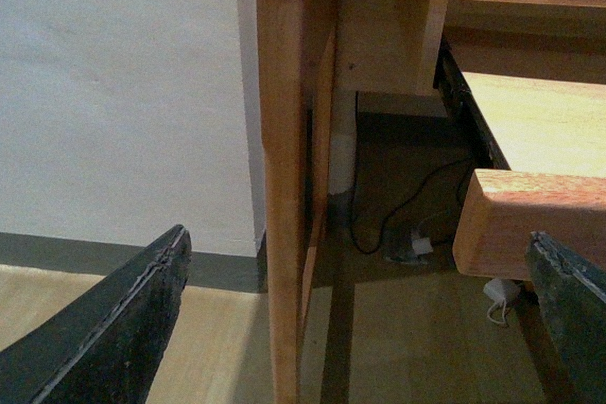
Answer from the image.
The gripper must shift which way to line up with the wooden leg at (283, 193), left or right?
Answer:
left
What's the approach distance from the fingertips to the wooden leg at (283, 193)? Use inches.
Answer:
~10.5 inches
